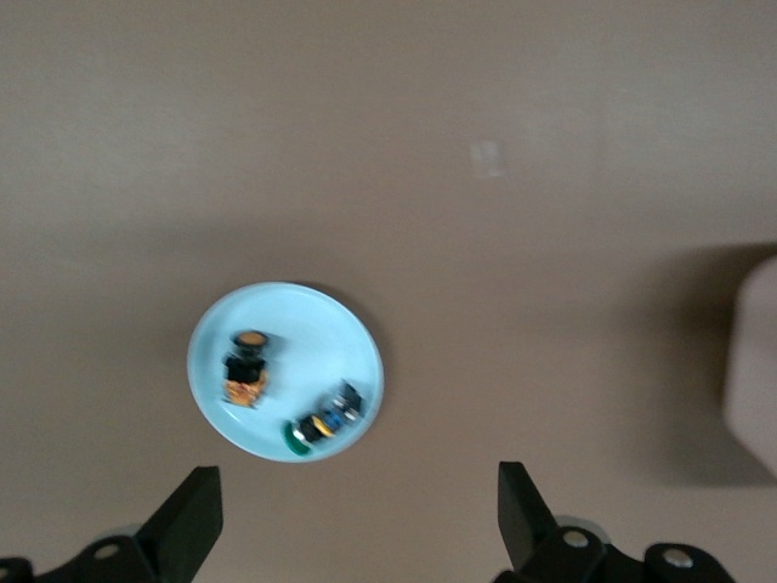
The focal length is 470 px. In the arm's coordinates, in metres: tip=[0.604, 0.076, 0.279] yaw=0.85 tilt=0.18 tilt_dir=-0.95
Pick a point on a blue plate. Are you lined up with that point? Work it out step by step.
Blue plate: at (319, 349)
Going straight down, the gripper lands at: (393, 281)
Gap right in the image ≈ -0.073 m
Gap up in the image ≈ -0.065 m
Image right, in the arm's axes = (cos(yaw), sin(yaw)) = (cos(0.85), sin(0.85)) = (0.660, 0.751)
Image up, in the arm's axes = (-sin(yaw), cos(yaw)) = (-0.751, 0.660)
Move = gap right × image right + gap up × image up = -0.073 × (0.660, 0.751) + (-0.065) × (-0.751, 0.660) = (0.001, -0.098) m
Goal = tip + move = (0.604, 0.076) + (0.001, -0.098) = (0.605, -0.022) m
Length of the move = √(0.001² + (-0.098)²) = 0.098 m
Lined up (within 0.02 m)? 0.098 ≥ 0.02, so no
